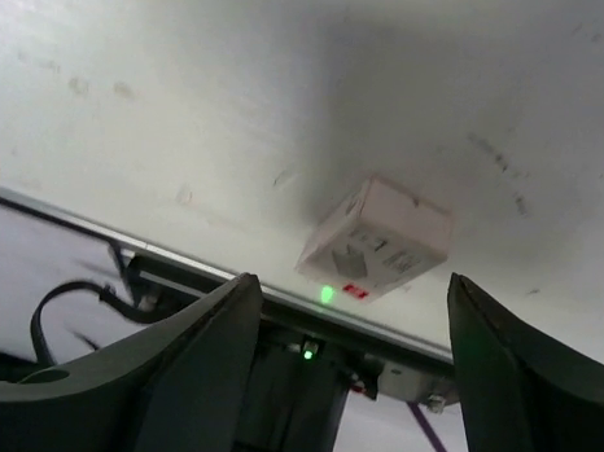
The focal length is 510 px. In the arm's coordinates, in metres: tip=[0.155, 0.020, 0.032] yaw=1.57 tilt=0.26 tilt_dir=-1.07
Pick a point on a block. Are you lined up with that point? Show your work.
Block: pixel (377, 237)
Going straight down, the gripper lands at: (363, 249)
Offset right in the image ≈ 0.005 m
Offset up in the image ≈ 0.009 m
Image right, in the arm's axes = (cos(yaw), sin(yaw)) = (cos(1.57), sin(1.57)) = (0.001, 1.000)
Image up, in the arm's axes = (-sin(yaw), cos(yaw)) = (-1.000, 0.001)
Move = offset right · image right + offset up · image up = 0.005 · (0.001, 1.000) + 0.009 · (-1.000, 0.001) = (-0.009, 0.005) m
Goal = tip + move = (0.155, 0.020) + (-0.009, 0.005) = (0.146, 0.025) m
Distance to move = √((-0.009)² + 0.005²) = 0.010 m
Lined up (within 0.02 m)? 0.010 < 0.02, so yes
